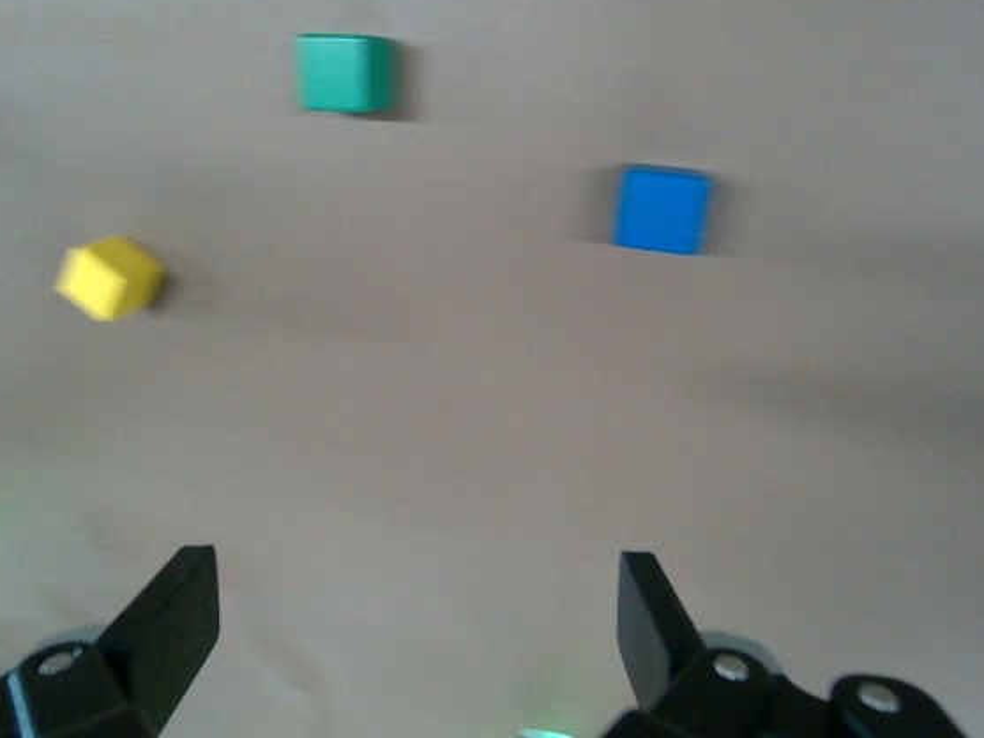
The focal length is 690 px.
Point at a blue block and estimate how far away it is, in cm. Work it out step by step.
Pixel: (665, 200)
Endpoints: (618, 203), (706, 214)
Apparent size = sqrt((706 - 618)**2 + (214 - 203)**2) = 89 px
True size ~ 5.4 cm
Distance from the camera = focal length * true size / apparent size = 690 * 5.4 / 89 = 41.9 cm
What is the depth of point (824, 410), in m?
0.485
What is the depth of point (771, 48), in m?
0.423
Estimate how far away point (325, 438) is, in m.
0.621
